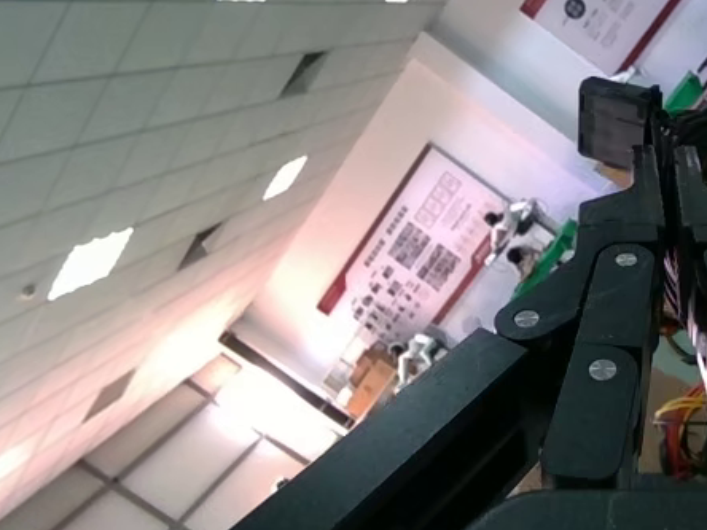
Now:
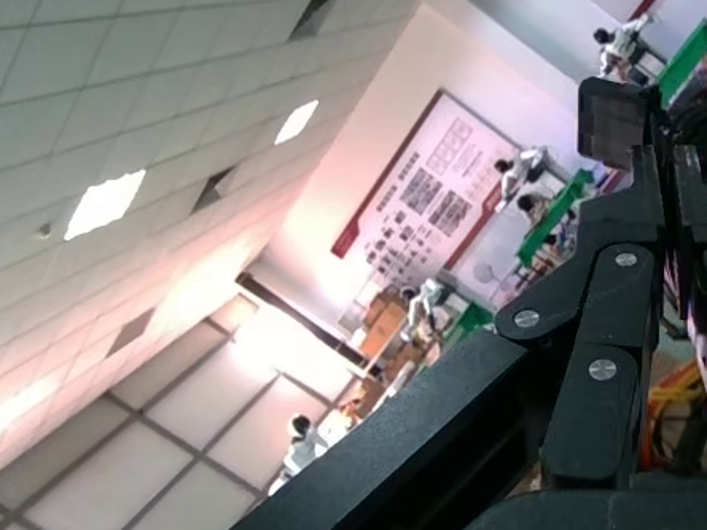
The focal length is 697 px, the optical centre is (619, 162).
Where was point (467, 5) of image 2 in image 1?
[456, 60]
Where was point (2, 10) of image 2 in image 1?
[1, 71]
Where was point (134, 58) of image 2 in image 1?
[128, 116]
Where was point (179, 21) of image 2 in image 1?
[173, 79]
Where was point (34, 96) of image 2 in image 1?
[27, 155]
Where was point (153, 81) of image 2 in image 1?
[145, 139]
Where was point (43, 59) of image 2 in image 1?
[39, 119]
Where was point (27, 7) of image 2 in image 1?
[26, 68]
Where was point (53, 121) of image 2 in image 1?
[44, 180]
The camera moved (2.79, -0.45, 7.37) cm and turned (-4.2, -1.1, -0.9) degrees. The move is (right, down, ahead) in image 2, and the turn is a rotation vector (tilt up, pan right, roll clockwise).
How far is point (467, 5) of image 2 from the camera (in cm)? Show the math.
In image 1: (456, 60)
Lens distortion: small
Without the rotation = (456, 60) rotated by (4.2, 1.1, 0.9) degrees = (470, 5)
Shift in x = 470 - 467 = 3 px, too small to triangulate
Depth by eye ≈ 843.2 cm
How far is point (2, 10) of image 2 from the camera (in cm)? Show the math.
In image 1: (1, 71)
Lens distortion: too large to triangulate
Depth by eye ≈ 356.9 cm
